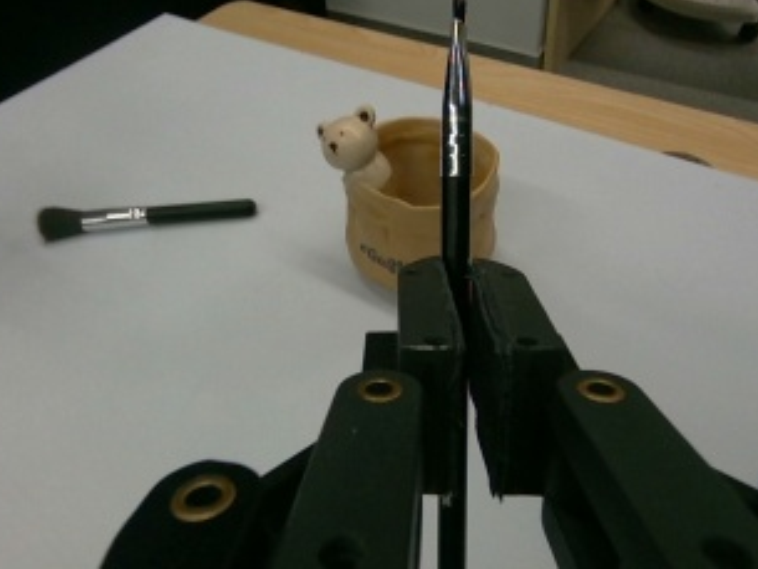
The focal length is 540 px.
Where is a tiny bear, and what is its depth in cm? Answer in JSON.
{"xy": [354, 152], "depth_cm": 24.7}
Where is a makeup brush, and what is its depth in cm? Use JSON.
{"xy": [63, 224], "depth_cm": 35.8}
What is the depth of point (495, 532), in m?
0.224
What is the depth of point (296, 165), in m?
0.398
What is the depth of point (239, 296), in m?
0.319
